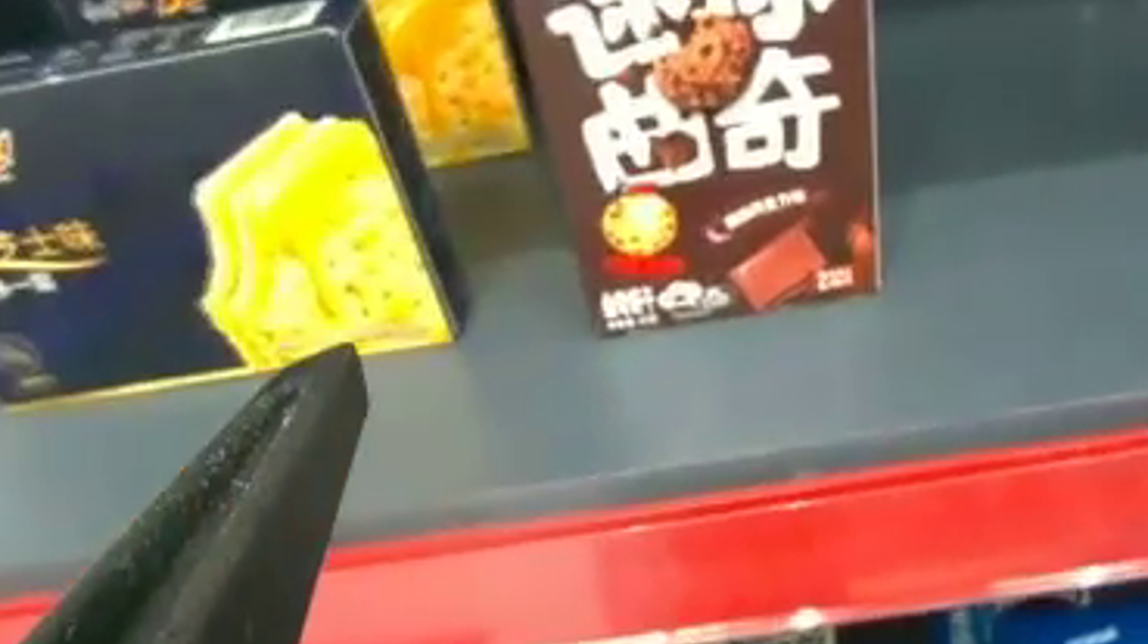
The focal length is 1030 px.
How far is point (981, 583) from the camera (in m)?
0.275
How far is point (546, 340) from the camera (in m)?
0.319
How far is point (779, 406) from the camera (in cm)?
28.2
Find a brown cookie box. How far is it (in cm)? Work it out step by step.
Position in the image: (695, 85)
Edge pixels: (534, 101), (873, 90)
Span in the image = sqrt((873 - 534)^2 + (101 - 90)^2) = 339 px
Physical span: about 8.8 cm
Distance from the camera = focal length * physical span / span in the image = 1030 * 8.8 / 339 = 26.7 cm
